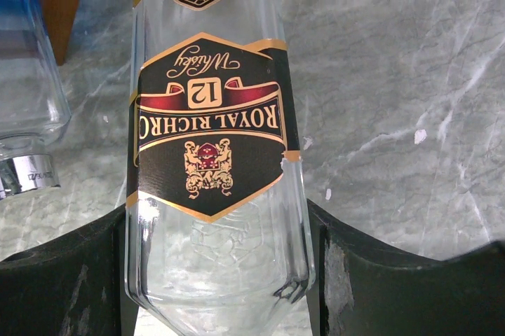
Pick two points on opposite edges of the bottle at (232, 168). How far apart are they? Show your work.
Actual size ≈ 6.1 cm
Edges: (128, 168), (301, 168)
Size in the image = 301 − 128 = 173 px
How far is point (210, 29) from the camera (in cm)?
11.5
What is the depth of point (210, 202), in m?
0.100
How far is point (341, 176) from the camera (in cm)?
22.1
